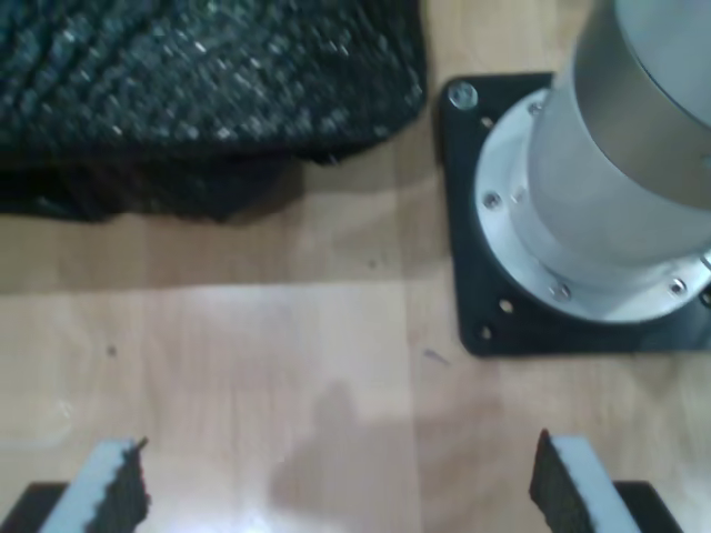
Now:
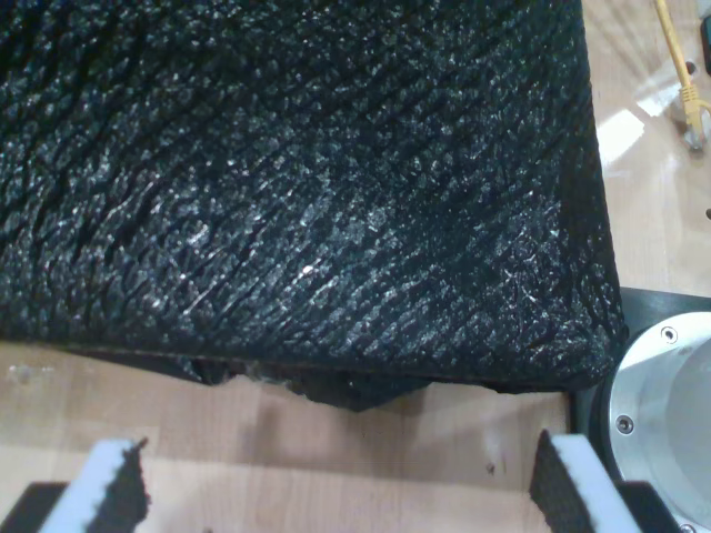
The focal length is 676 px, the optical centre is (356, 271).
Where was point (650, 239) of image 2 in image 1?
[524, 26]
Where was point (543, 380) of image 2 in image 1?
[344, 138]
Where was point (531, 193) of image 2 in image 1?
out of view
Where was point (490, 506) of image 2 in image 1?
[373, 296]
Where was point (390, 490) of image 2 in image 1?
[277, 294]
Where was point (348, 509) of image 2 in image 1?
[238, 315]
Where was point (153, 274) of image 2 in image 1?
out of view
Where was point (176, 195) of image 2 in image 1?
out of view
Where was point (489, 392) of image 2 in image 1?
[366, 196]
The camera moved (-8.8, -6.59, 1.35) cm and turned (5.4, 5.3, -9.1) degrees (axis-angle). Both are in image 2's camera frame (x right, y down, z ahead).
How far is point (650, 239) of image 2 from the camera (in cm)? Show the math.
Match in image 1: (524, 26)
Lens distortion: small
Without the rotation = (524, 26) rotated by (-5.4, -5.3, 9.1) degrees = (485, 123)
Shift in x = 485 - 650 = -165 px
Pixels from centre = 485 - 356 = 129 px
Depth = (focal length × move right - pixels from centre × move ahead) / shift = (676 × (-8.8) - 129 × 1.35) / (-165) = (-5948.8 - 174.15) / (-165) = -6122.95 / (-165) = 37.1 cm
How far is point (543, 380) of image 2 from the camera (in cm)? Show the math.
Match in image 1: (344, 138)
Lens distortion: small
Without the rotation = (344, 138) rotated by (-5.4, -5.3, 9.1) degrees = (298, 197)
Shift in x = 298 - 543 = -245 px
Pixels from centre = 298 - 356 = -58 px
Depth = (focal length × move right - pixels from centre × move ahead) / shift = (676 × (-8.8) - (-58) × 1.35) / (-245) = (-5948.8 - (-78.3)) / (-245) = -5870.5 / (-245) = 24.0 cm
